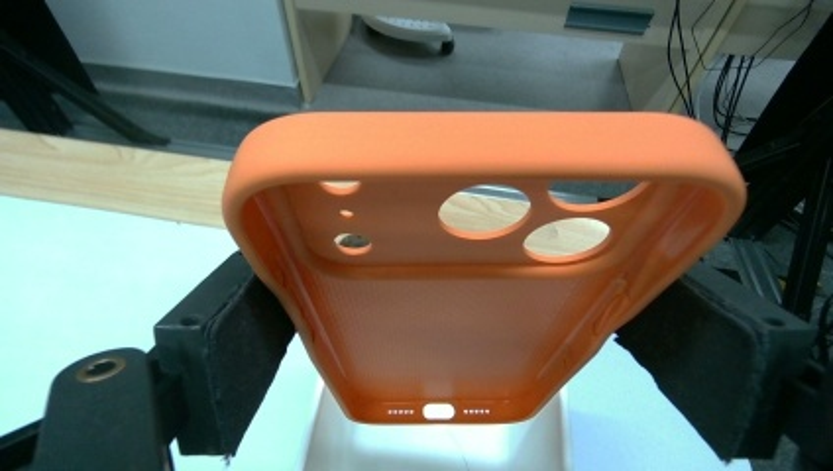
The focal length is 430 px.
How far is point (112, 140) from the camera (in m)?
1.363
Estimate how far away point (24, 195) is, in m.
0.377
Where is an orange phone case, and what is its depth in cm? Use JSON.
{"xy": [452, 318], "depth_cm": 9.8}
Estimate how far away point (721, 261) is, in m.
1.130
